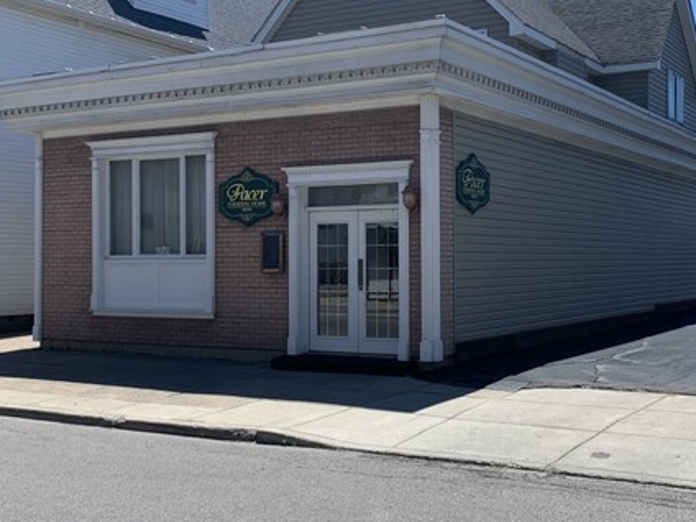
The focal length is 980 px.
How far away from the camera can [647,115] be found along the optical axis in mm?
20667

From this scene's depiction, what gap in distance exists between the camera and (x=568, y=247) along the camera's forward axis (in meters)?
18.1

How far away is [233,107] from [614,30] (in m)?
13.9

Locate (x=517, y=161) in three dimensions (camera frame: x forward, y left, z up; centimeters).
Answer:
(1614, -282, 165)

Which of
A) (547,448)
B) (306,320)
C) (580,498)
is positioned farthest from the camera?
(306,320)

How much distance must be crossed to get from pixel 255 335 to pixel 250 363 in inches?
17.3

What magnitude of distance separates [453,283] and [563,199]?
4680 mm

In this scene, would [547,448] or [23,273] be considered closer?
[547,448]

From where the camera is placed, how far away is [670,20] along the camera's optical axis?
25336 millimetres

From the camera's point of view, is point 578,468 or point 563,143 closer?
point 578,468

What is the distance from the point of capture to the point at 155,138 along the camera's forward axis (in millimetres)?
16707

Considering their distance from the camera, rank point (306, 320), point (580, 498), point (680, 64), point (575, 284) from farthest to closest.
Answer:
point (680, 64)
point (575, 284)
point (306, 320)
point (580, 498)

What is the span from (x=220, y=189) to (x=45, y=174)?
4.17m

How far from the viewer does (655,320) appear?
73.3ft

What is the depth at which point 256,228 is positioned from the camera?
614 inches

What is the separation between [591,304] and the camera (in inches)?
757

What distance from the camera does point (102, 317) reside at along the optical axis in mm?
17686

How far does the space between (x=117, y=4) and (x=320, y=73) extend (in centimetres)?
1284

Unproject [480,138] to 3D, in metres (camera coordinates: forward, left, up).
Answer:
(14.95, -2.02, 1.87)

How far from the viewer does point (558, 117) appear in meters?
16.9

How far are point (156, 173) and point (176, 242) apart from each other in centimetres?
123

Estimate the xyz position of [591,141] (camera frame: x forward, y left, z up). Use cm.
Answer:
(1853, -467, 229)
